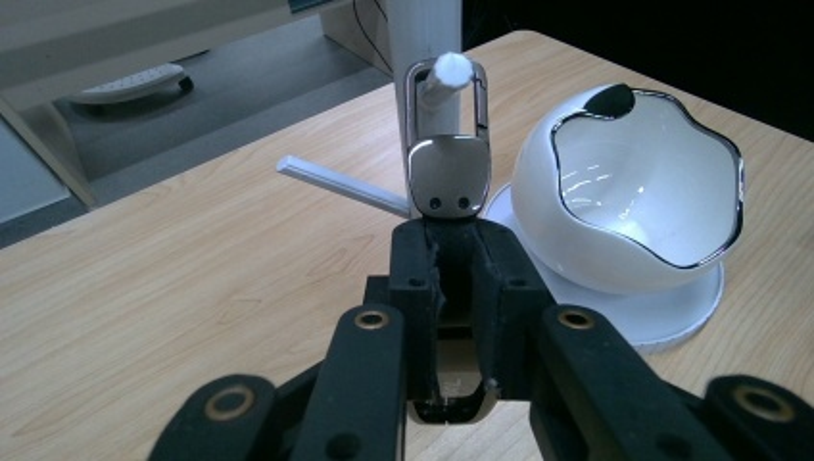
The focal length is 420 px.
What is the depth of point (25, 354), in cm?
28.3
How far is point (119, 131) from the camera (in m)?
1.522
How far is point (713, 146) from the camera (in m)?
0.261
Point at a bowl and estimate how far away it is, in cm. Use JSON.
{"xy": [630, 193], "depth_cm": 30.1}
